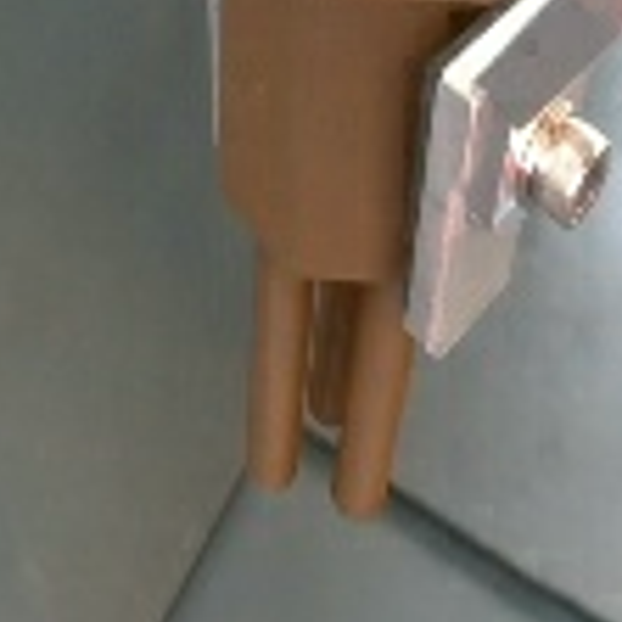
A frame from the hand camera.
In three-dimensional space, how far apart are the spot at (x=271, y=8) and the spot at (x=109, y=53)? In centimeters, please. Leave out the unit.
18.9

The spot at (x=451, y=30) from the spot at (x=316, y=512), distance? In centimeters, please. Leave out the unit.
23.1

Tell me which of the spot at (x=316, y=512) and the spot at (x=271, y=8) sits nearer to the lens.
spot at (x=271, y=8)

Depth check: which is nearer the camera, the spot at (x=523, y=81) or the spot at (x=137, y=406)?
spot at (x=523, y=81)

